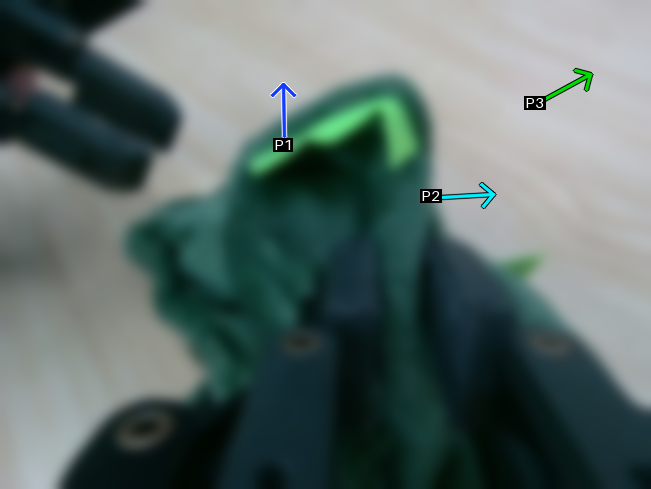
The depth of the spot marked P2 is 19.7 cm.
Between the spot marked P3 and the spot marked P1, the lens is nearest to the spot marked P3.
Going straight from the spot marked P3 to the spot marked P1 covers 18.4 cm.
